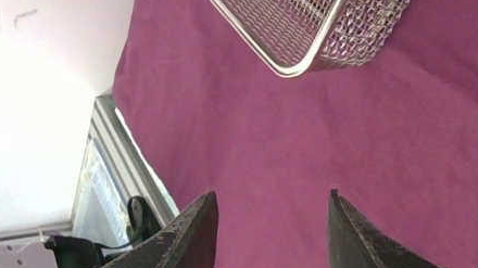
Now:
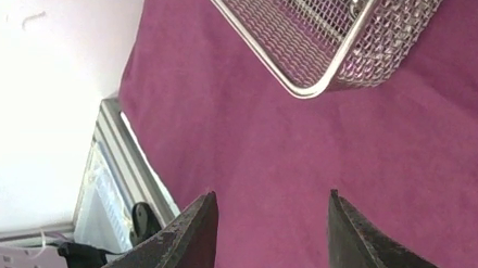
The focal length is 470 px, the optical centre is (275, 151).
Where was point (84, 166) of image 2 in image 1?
[80, 164]
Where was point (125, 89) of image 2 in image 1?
[118, 85]
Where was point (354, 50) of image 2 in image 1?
[336, 27]
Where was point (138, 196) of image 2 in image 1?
[133, 191]
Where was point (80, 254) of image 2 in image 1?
[70, 247]
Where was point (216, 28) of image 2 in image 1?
[206, 18]
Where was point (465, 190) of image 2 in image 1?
[452, 164]
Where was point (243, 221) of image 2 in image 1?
[237, 209]
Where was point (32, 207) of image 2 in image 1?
[29, 207]
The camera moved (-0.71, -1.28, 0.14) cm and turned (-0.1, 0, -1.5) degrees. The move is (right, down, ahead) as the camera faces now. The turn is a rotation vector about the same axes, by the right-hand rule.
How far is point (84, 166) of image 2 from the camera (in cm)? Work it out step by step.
Same point in image 1: (80, 164)
Lens distortion: small
Without the rotation = (80, 164) rotated by (0.1, 0, 1.5) degrees = (80, 158)
Parallax in y = 158 - 166 = -8 px, too small to triangulate
Depth ≈ 80.3 cm
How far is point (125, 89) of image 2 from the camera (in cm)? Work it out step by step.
Same point in image 1: (118, 85)
Lens distortion: small
Without the rotation = (118, 85) rotated by (0.1, 0, 1.5) degrees = (120, 80)
Parallax in y = 80 - 89 = -9 px, too small to triangulate
Depth ≈ 64.6 cm
